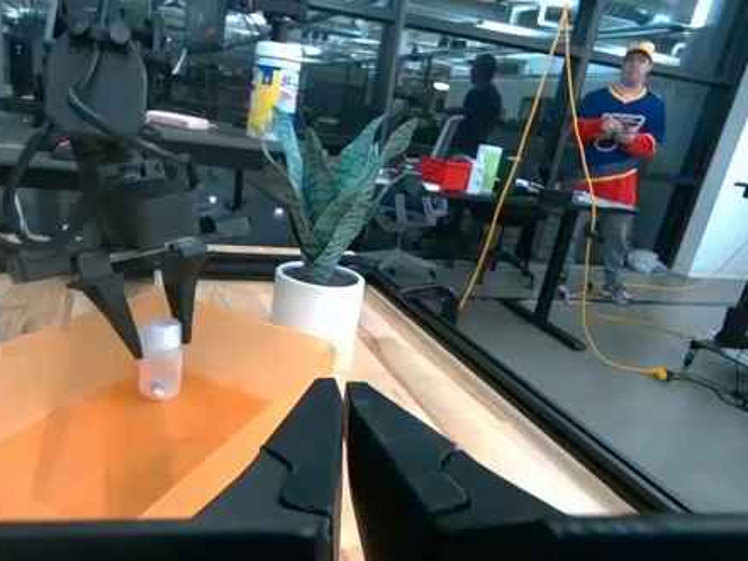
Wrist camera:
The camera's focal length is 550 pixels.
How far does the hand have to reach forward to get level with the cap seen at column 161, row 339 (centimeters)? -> Around 29.6 cm
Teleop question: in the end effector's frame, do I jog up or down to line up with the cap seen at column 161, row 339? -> Down
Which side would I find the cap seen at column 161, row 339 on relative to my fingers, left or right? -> Left
